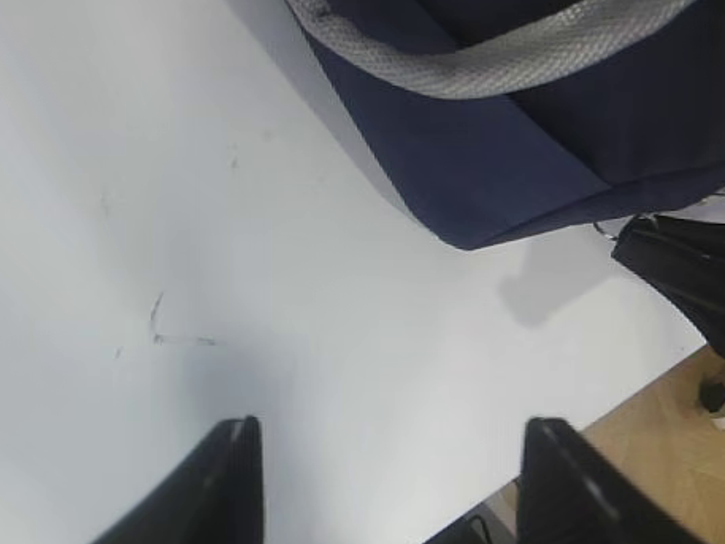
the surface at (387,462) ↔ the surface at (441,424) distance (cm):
3.2
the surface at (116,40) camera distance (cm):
31.6
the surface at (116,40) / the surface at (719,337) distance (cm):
26.3
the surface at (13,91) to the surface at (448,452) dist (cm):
24.3
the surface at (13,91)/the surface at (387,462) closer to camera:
surface at (13,91)
